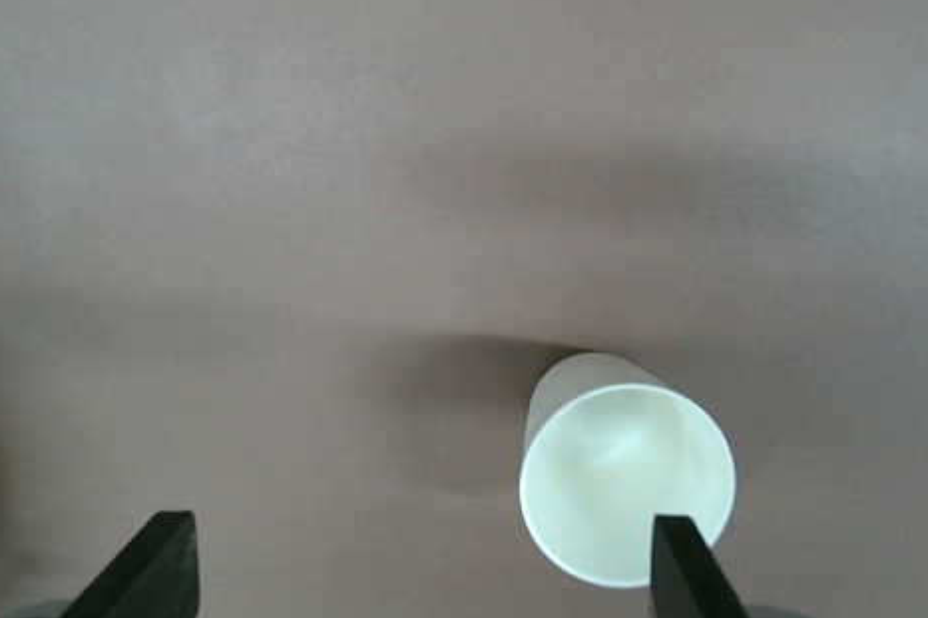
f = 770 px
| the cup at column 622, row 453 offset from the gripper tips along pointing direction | 18.8 centimetres. |
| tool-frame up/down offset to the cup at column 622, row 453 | Down 4.2 centimetres. |
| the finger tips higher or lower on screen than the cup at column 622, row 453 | Lower. |
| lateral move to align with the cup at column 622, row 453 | Right 7.9 centimetres. |
